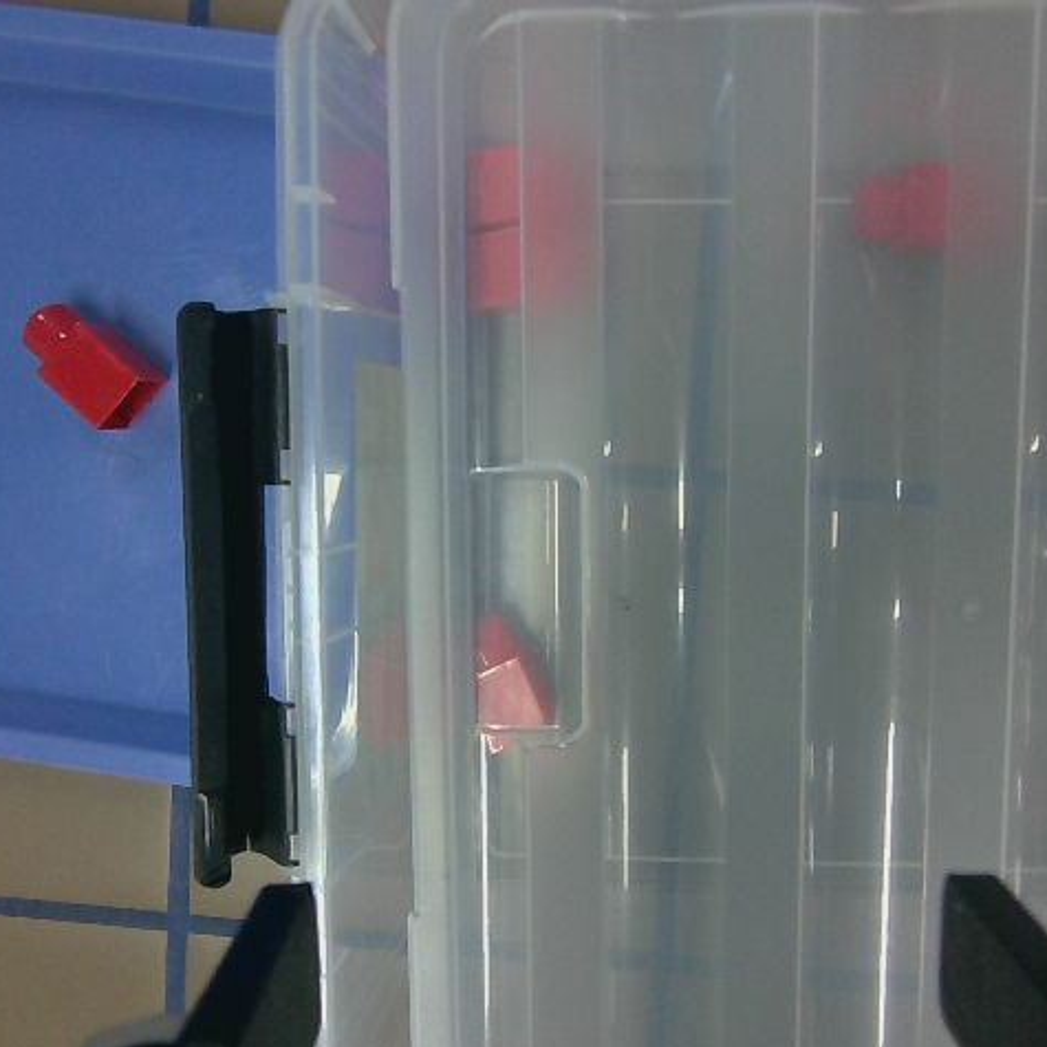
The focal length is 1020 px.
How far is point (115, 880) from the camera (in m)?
0.501
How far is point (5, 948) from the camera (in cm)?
50.8
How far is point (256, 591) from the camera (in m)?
0.314
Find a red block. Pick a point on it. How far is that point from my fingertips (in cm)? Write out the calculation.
Where the fingertips would meet: at (623, 899), depth ≈ 16.0 cm
Red block: at (89, 364), depth ≈ 44.8 cm
Ahead = object depth − fingertip depth = 44.8 − 16.0 = 28.8 cm
Right of the fingertips ≈ -21.2 cm
Down from the fingertips ≈ -13.1 cm
Total distance = √(ahead² + right² + down²) = √(28.8² + (-21.2)² + (-13.1)²) = 38.1 cm
